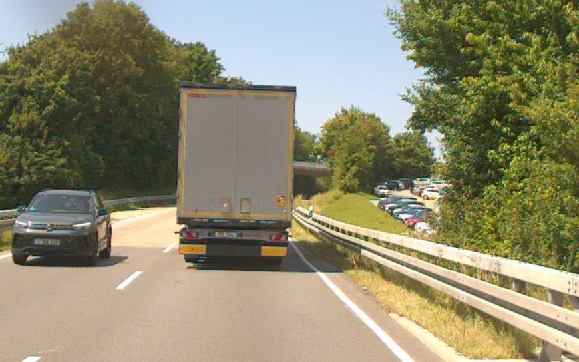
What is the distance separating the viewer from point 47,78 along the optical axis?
7270 cm

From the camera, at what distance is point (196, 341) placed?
11.6m

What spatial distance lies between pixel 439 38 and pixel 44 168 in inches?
1747

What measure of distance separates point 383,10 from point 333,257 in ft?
22.5

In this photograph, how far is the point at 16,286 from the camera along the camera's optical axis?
58.7ft

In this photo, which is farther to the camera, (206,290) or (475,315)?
(206,290)

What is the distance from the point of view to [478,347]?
1020 cm

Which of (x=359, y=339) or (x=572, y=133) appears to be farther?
(x=572, y=133)

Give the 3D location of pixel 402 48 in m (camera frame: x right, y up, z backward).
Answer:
(3.46, 3.86, -32.94)

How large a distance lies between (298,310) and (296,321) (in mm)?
1340

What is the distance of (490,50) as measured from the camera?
27.2m

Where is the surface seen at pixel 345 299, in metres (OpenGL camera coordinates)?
(0.86, -1.76, -16.64)

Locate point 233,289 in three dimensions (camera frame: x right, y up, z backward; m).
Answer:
(-0.97, -1.76, -18.34)

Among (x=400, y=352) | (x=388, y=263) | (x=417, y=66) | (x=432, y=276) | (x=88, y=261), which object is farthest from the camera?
(x=417, y=66)

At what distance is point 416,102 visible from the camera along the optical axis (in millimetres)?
32963

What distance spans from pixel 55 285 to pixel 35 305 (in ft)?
9.78

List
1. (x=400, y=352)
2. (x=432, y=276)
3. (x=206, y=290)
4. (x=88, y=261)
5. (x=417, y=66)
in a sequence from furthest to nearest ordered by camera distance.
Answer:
1. (x=417, y=66)
2. (x=88, y=261)
3. (x=206, y=290)
4. (x=432, y=276)
5. (x=400, y=352)

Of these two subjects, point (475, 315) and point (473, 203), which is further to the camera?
point (473, 203)

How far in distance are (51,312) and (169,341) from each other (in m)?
3.43

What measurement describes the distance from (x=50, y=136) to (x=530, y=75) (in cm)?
5178

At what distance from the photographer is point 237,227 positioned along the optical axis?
2636 centimetres

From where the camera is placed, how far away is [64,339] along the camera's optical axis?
37.8ft

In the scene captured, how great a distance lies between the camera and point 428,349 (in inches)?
441
